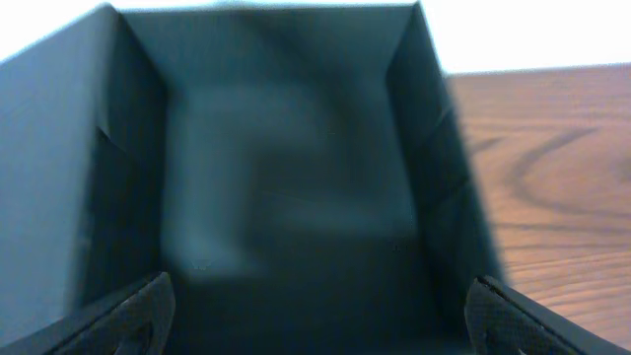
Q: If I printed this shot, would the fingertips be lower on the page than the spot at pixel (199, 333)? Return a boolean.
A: false
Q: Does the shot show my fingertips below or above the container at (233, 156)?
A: below
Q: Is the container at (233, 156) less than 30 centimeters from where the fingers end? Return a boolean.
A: true
